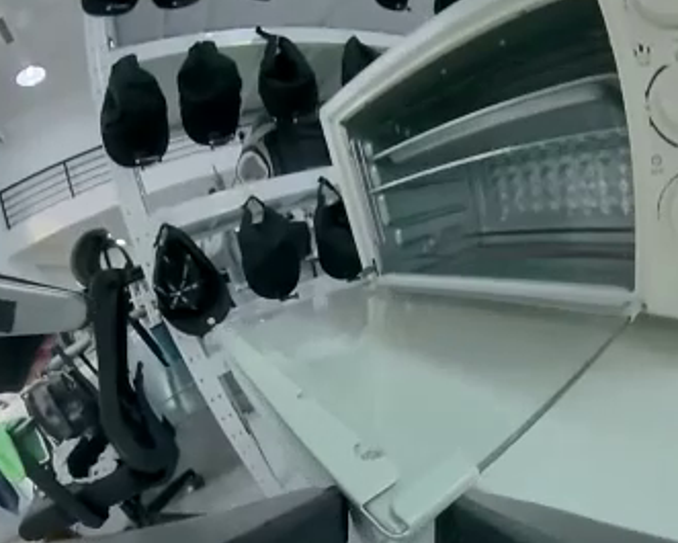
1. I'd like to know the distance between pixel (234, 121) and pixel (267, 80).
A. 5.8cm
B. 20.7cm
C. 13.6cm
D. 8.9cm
C
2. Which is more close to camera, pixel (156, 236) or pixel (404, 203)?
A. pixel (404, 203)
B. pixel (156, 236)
A
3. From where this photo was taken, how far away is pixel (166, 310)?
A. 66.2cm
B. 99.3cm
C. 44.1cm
A
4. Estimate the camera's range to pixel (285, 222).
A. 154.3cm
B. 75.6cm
B
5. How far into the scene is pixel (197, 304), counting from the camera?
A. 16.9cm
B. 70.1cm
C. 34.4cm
B
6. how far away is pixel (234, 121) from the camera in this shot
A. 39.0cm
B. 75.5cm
B
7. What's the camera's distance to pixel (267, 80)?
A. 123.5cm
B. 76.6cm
B
